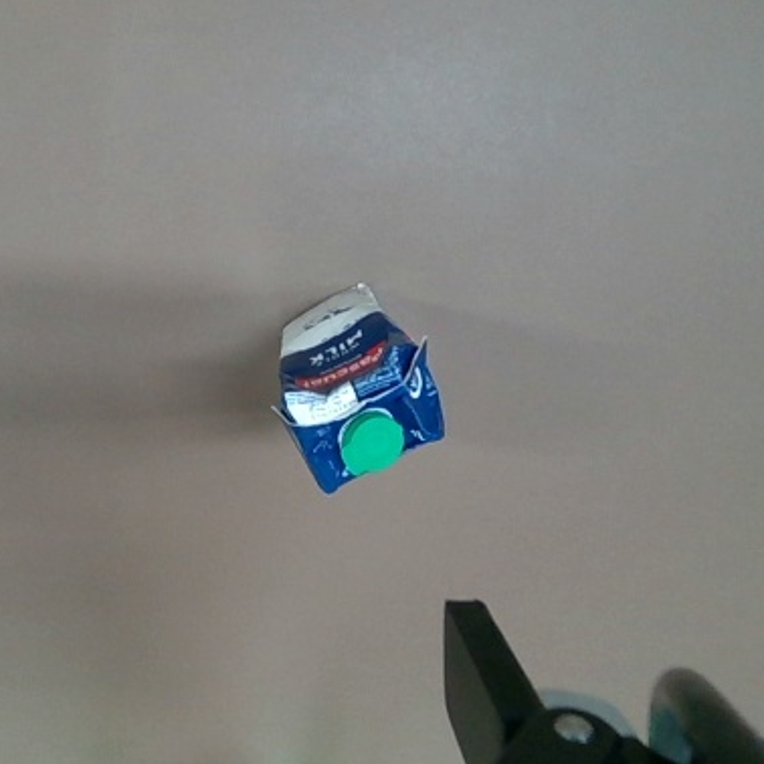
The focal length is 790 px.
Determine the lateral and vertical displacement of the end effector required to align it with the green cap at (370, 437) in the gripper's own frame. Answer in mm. The in-plane displacement from the gripper axis to the green cap at (370, 437) amounts to 66 mm to the right and 22 mm down.
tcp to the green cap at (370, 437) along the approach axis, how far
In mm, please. About 234 mm.
